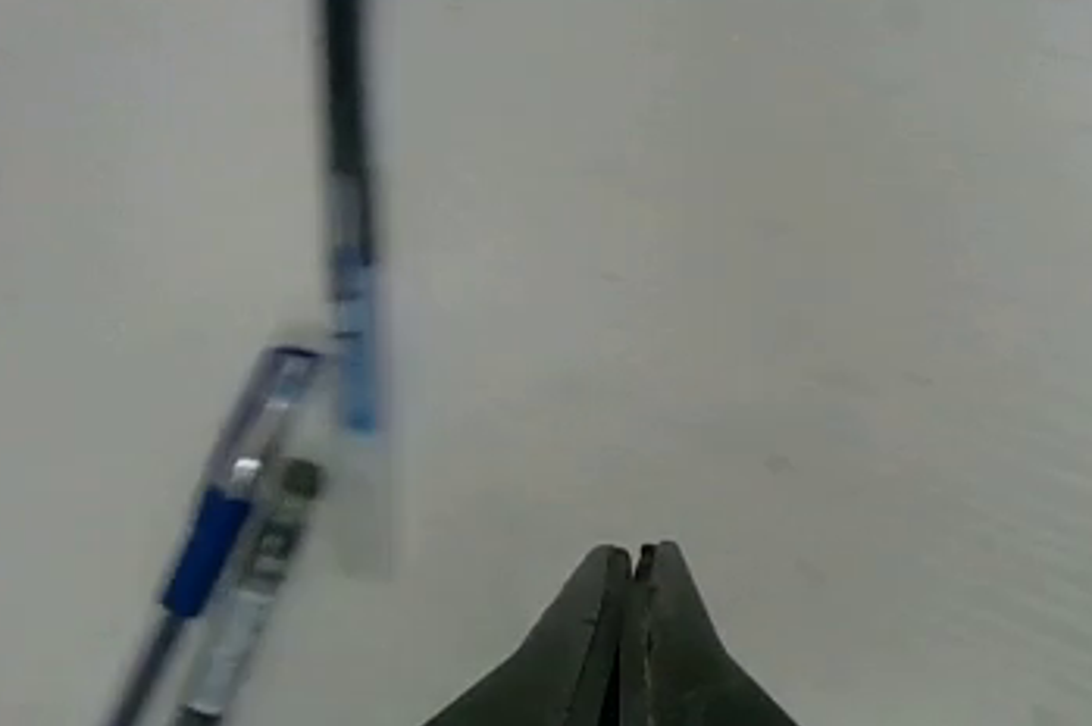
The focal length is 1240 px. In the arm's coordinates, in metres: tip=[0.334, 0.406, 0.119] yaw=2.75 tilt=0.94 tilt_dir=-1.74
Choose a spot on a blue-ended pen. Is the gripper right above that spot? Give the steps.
Blue-ended pen: at (339, 123)
Where the gripper would land: (790, 527)
Gap right in the picture ≈ -0.092 m
Gap up in the picture ≈ 0.083 m
Picture right, in the arm's axes = (cos(yaw), sin(yaw)) = (cos(2.75), sin(2.75)) = (-0.924, 0.382)
Picture up, in the arm's axes = (-sin(yaw), cos(yaw)) = (-0.382, -0.924)
Move = gap right * picture right + gap up * picture up = -0.092 * (-0.924, 0.382) + 0.083 * (-0.382, -0.924) = (0.053, -0.112) m
Goal = tip + move = (0.334, 0.406) + (0.053, -0.112) = (0.387, 0.294) m
Length of the move = sqrt(0.053^2 + (-0.112)^2) = 0.124 m
Lined up (within 0.02 m)? 0.124 >= 0.02, so no
